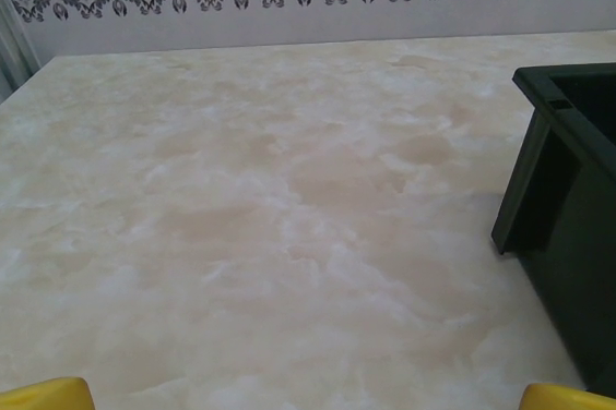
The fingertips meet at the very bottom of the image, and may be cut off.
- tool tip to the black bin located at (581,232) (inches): 5
